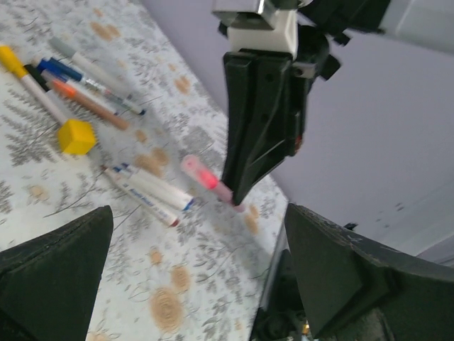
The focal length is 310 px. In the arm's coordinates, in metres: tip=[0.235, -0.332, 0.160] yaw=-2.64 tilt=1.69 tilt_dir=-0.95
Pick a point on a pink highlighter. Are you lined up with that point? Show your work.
Pink highlighter: pixel (194, 168)
Spot straight below the gripper: (50, 313)
Gap right in the image ≈ 0.017 m
Gap up in the image ≈ 0.067 m
Image right, in the arm's axes = (cos(yaw), sin(yaw)) = (cos(-2.64), sin(-2.64)) = (-0.877, -0.481)
Image up, in the arm's axes = (-sin(yaw), cos(yaw)) = (0.481, -0.877)
Move = gap right × image right + gap up × image up = 0.017 × (-0.877, -0.481) + 0.067 × (0.481, -0.877) = (0.017, -0.067) m
New position = tip + move = (0.235, -0.332) + (0.017, -0.067) = (0.252, -0.399) m
Length of the move = √(0.017² + (-0.067)²) = 0.069 m
Lined up (within 0.02 m)? 0.069 ≥ 0.02, so no
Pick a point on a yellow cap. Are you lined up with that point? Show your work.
Yellow cap: pixel (74, 133)
Spot straight below the gripper: (50, 313)
Gap right in the image ≈ -0.051 m (as if seen from straight overhead; perspective puts the point's pixel right of the landing spot)
Gap up in the image ≈ 0.151 m
Image right, in the arm's axes = (cos(yaw), sin(yaw)) = (cos(-2.64), sin(-2.64)) = (-0.877, -0.481)
Image up, in the arm's axes = (-sin(yaw), cos(yaw)) = (0.481, -0.877)
Move = gap right × image right + gap up × image up = -0.051 × (-0.877, -0.481) + 0.151 × (0.481, -0.877) = (0.117, -0.108) m
New position = tip + move = (0.235, -0.332) + (0.117, -0.108) = (0.352, -0.440) m
Length of the move = √(0.117² + (-0.108)²) = 0.159 m
Lined up (within 0.02 m)? 0.159 ≥ 0.02, so no
